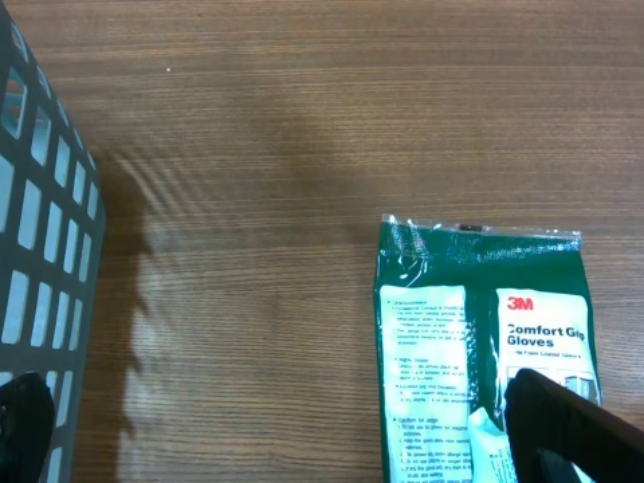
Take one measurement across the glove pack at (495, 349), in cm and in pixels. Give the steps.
Real size: about 13.1 cm
Edge pixels: (377, 349), (593, 349)
Size in pixels = 593 - 377 = 216 px
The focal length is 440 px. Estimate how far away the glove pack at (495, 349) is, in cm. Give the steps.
Distance from the camera = focal length * real size / size in pixels = 440 * 13.1 / 216 = 26.7 cm
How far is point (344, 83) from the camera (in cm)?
33.1
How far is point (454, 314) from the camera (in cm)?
26.6
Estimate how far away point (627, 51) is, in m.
0.34
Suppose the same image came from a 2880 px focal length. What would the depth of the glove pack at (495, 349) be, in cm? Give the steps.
Distance from the camera = focal length * real size / size in pixels = 2880 * 13.1 / 216 = 174.7 cm
